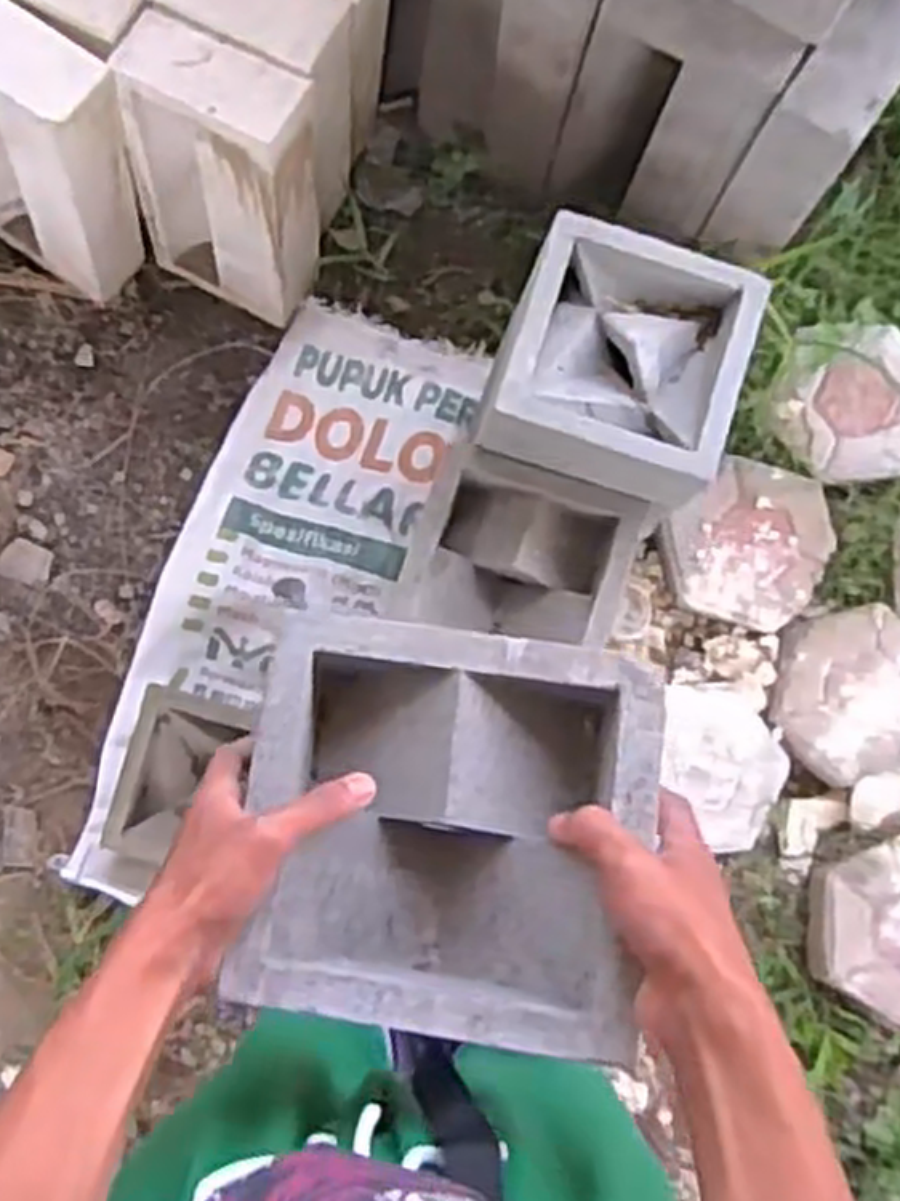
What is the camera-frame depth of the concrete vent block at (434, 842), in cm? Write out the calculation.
Edge pixels: (248, 778), (658, 837)
Physical size across the line of sight ~ 21.0 cm
Size in pixels = sqrt((658 - 248)**2 + (837 - 778)**2) = 414 px
Focal length ~ 1220 px
Depth = focal length * physical size / size in pixels = 1220 * 21.0 / 414 = 61.9 cm
